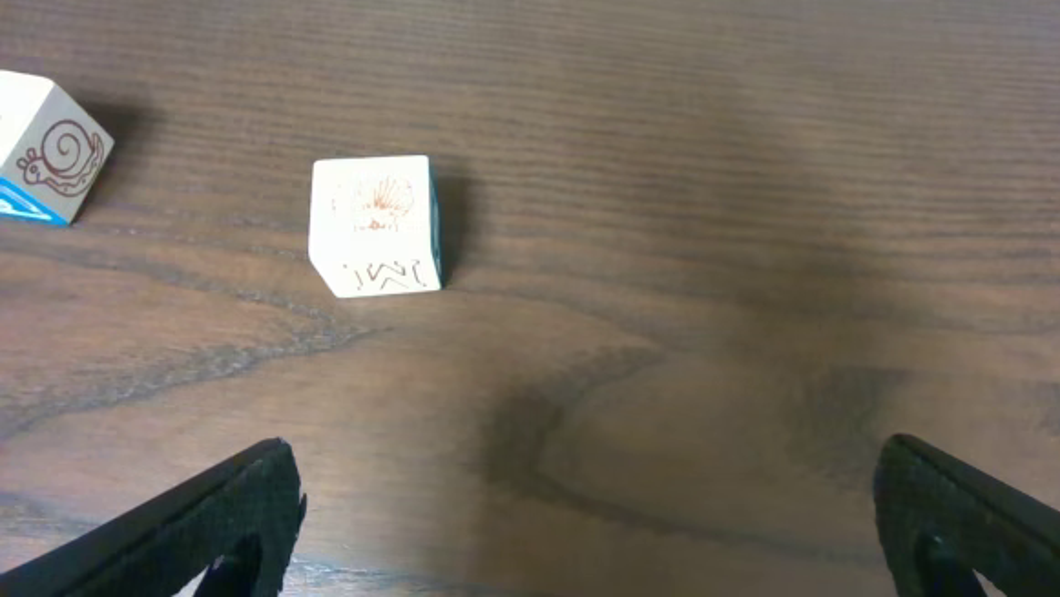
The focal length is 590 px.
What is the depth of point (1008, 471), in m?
0.172
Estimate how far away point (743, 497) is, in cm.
16.1
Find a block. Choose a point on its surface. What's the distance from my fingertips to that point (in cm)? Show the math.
Where the fingertips would meet: at (577, 483), depth ≈ 9.5 cm
Block: at (55, 143), depth ≈ 16.0 cm
Ahead = object depth - fingertip depth = 16.0 - 9.5 = 6.5 cm
Right of the fingertips ≈ -14.2 cm
Down from the fingertips ≈ -6.8 cm
Total distance = √(ahead² + right² + down²) = √(6.5² + (-14.2)² + (-6.8)²) = 17.0 cm
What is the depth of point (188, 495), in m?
0.075
